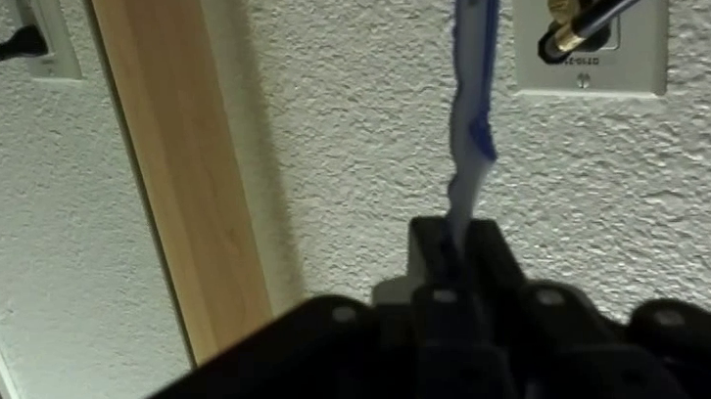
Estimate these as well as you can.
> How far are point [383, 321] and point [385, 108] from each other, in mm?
305 mm
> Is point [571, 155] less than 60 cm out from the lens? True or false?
True
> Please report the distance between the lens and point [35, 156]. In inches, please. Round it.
27 in
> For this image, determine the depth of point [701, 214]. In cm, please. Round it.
34 cm
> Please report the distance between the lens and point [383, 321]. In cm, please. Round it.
13 cm
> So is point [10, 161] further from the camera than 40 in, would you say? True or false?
False
